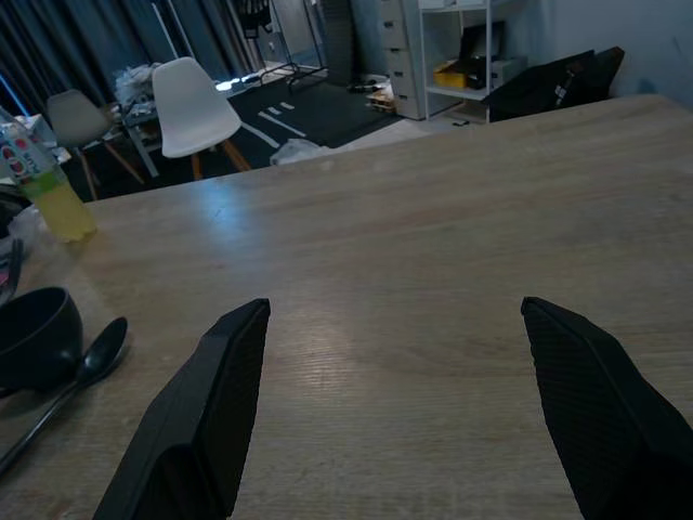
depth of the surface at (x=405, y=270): 389 mm
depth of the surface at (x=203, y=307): 420 mm
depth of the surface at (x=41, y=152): 565 mm
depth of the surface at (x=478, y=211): 436 mm
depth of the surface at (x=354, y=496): 237 mm
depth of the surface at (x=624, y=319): 287 mm
